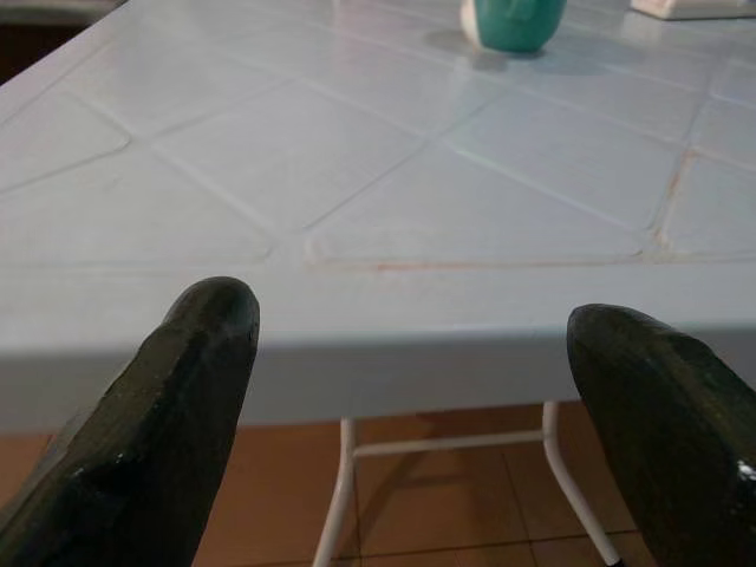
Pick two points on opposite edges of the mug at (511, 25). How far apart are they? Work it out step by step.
Real size ≈ 7.3 cm
Edge pixels: (462, 25), (556, 25)
Apparent size = 556 − 462 = 94 px
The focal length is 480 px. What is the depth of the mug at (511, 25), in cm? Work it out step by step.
Depth = focal length × real size / apparent size = 480 × 7.3 / 94 = 37.3 cm
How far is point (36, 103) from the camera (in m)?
0.243
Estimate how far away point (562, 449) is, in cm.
93.3
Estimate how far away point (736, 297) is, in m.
0.157
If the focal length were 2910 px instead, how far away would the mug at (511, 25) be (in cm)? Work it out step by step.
Depth = focal length × real size / apparent size = 2910 × 7.3 / 94 = 226.0 cm
